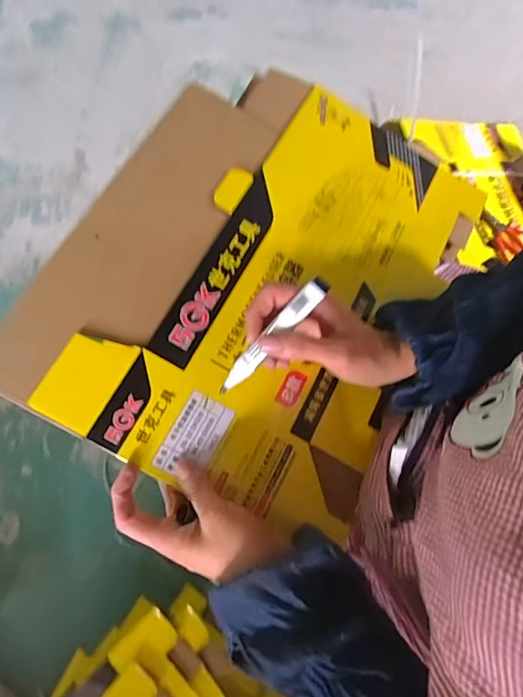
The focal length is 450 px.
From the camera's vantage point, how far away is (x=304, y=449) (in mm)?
414

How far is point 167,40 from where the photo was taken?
1165 mm

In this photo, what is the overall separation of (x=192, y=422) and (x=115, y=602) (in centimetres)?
58.5

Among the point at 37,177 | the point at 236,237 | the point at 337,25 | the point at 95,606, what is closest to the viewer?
the point at 236,237

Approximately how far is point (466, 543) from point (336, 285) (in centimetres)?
27.9

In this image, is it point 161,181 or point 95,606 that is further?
point 95,606

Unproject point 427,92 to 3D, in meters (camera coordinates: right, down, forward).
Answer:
(0.451, -0.697, 1.197)

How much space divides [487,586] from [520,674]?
0.115ft

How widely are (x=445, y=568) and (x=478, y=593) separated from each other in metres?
0.03

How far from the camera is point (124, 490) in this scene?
1.192 ft

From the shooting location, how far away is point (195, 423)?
395mm

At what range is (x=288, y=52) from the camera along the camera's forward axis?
1236mm

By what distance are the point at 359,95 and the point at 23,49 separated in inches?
35.03

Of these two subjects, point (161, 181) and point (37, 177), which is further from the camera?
point (37, 177)

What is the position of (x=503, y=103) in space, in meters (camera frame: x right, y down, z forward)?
(0.637, -0.645, 1.155)

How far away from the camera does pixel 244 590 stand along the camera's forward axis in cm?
30.3

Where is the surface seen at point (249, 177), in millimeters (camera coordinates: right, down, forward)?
(-12, -175, 458)

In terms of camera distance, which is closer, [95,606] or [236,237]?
[236,237]

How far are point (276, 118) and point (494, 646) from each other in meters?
0.49

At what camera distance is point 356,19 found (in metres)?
1.11

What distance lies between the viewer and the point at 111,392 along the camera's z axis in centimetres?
38.3

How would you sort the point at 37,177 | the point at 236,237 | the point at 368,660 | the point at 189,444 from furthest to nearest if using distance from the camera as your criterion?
the point at 37,177 > the point at 236,237 > the point at 189,444 > the point at 368,660

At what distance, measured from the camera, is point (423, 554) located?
285 mm
